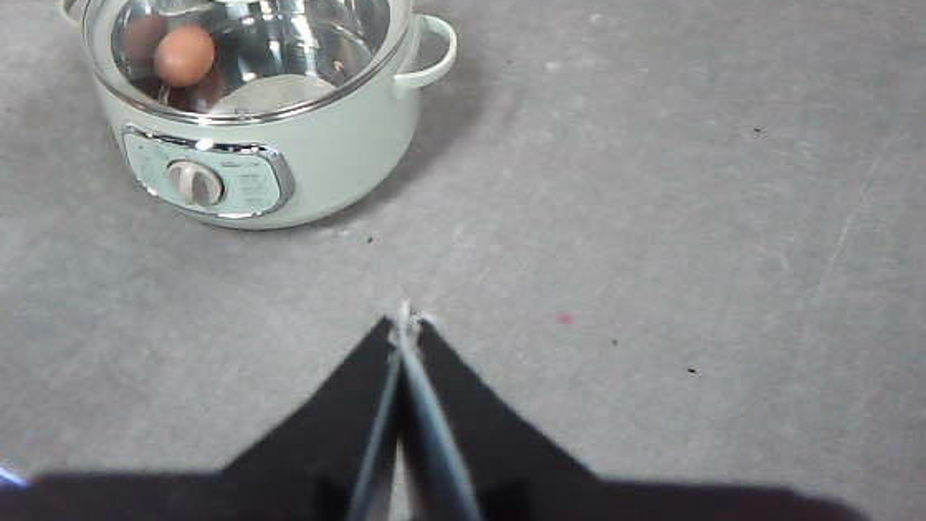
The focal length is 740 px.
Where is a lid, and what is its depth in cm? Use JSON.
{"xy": [243, 17], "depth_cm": 60.7}
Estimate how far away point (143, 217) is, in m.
0.59
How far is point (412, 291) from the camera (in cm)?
54.7
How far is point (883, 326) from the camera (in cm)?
52.0
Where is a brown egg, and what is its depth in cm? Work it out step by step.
Location: (186, 50)
Endpoints: (161, 78), (207, 33)
Apparent span = √((207 − 161)² + (78 − 33)²) = 64 px
Real span ≈ 5.1 cm
Distance from the camera = focal length × real span ÷ apparent span = 740 × 5.1 ÷ 64 = 59.0 cm
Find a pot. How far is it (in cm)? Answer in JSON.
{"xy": [270, 133], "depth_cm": 48.2}
